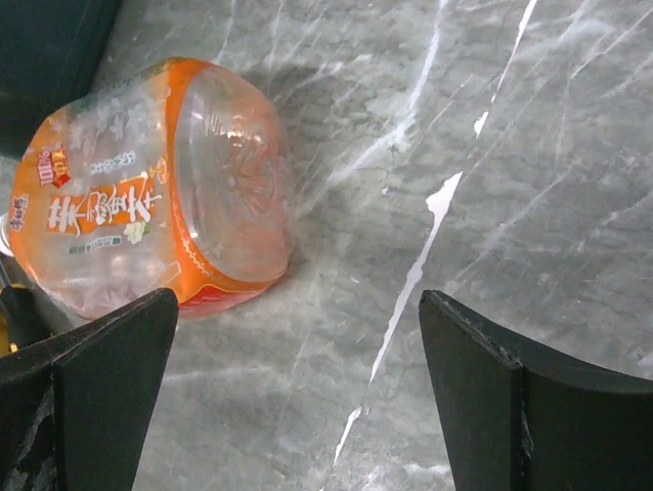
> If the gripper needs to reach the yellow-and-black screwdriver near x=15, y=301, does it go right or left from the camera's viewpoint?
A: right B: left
B
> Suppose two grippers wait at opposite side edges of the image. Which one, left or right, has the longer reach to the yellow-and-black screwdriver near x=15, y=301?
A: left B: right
B
